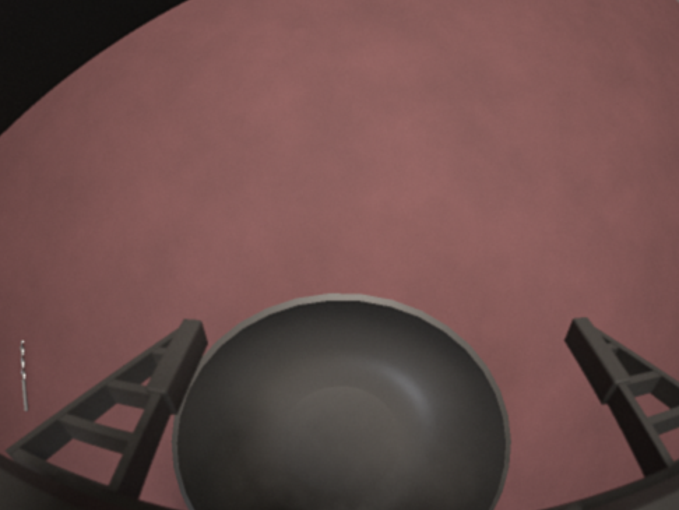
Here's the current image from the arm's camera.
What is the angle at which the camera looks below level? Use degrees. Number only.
79
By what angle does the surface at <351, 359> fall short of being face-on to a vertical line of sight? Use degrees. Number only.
31
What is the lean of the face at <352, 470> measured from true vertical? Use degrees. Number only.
90
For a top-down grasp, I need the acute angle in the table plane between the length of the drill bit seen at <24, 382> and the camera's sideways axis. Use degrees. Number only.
88
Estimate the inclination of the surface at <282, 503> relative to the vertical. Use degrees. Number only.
58
